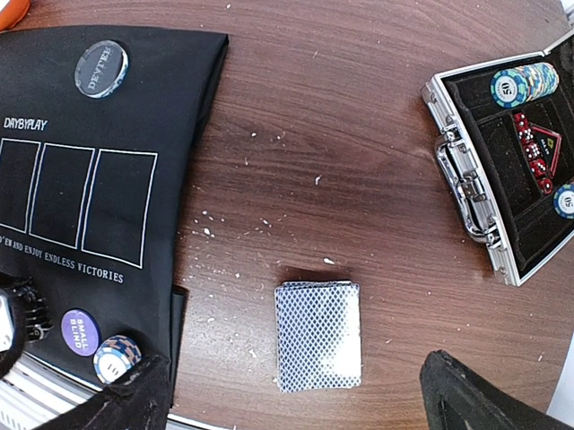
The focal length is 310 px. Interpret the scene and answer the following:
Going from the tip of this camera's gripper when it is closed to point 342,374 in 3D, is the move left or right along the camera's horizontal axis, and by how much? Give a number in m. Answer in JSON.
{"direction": "right", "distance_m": 0.038}

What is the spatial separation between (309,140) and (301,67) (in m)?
0.073

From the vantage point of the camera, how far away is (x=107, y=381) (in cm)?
19.9

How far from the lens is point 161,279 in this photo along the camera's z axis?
237 mm

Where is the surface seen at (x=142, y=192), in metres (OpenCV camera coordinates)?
(-0.128, -0.018, 0.240)

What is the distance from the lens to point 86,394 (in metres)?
0.226

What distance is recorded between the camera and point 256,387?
0.785 ft

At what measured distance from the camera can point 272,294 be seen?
246 mm

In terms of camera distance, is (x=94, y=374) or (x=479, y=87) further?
(x=479, y=87)

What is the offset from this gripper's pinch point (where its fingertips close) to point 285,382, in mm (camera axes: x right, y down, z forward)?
(-6, 76, 117)

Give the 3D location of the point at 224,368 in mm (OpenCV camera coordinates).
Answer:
(-58, 136, 239)

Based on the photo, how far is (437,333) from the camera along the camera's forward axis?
9.94 inches

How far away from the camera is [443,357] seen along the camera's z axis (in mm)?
82

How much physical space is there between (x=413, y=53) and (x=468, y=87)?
6.8 centimetres

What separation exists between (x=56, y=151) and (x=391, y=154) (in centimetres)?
32.5

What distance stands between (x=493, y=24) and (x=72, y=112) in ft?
1.670

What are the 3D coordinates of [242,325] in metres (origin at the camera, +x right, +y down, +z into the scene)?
(-0.041, 0.095, 0.243)

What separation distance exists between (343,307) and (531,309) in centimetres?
24.2

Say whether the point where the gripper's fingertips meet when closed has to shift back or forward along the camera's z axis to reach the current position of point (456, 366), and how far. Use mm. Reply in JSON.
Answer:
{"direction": "back", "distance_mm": 17}

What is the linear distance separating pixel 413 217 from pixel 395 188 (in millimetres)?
30

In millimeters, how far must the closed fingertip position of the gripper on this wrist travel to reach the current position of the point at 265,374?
174

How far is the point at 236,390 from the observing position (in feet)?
0.781

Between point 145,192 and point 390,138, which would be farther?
point 390,138

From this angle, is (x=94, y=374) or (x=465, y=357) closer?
(x=94, y=374)

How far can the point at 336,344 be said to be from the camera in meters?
0.217
